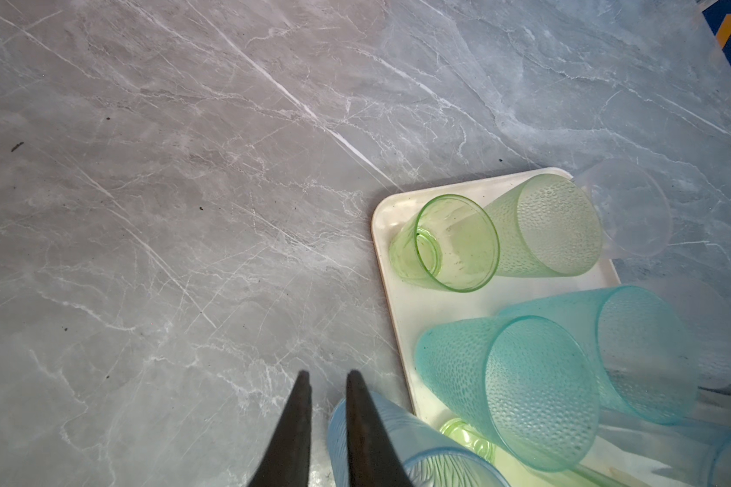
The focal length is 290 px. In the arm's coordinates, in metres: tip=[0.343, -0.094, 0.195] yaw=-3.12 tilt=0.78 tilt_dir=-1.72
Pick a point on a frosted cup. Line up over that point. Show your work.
Frosted cup: pixel (440, 464)
Going straight down, the gripper lands at: (294, 344)
Offset right in the image ≈ 0.060 m
Offset up in the image ≈ -0.040 m
Image right, in the arm's axes = (cos(yaw), sin(yaw)) = (cos(-3.12), sin(-3.12)) = (-1.000, -0.022)
Image up, in the arm's axes = (-sin(yaw), cos(yaw)) = (0.022, -1.000)
Move = offset right · image right + offset up · image up = 0.060 · (-1.000, -0.022) + (-0.040) · (0.022, -1.000) = (-0.061, 0.039) m
New position = tip + move = (0.343, -0.094) + (-0.061, 0.039) = (0.282, -0.055) m
Distance to move = √((-0.061)² + 0.039²) = 0.072 m
Lined up already (within 0.02 m)? 0.072 ≥ 0.02, so no
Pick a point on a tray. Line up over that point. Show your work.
Tray: pixel (422, 309)
Going straight down, the gripper lands at: (294, 344)
Offset right in the image ≈ 0.127 m
Offset up in the image ≈ 0.027 m
Image right, in the arm's axes = (cos(yaw), sin(yaw)) = (cos(-3.12), sin(-3.12)) = (-1.000, -0.022)
Image up, in the arm's axes = (-sin(yaw), cos(yaw)) = (0.022, -1.000)
Move = offset right · image right + offset up · image up = 0.127 · (-1.000, -0.022) + 0.027 · (0.022, -1.000) = (-0.126, -0.030) m
New position = tip + move = (0.343, -0.094) + (-0.126, -0.030) = (0.217, -0.124) m
Distance to move = √((-0.126)² + (-0.030)²) = 0.130 m
Lined up already (within 0.02 m)? 0.130 ≥ 0.02, so no
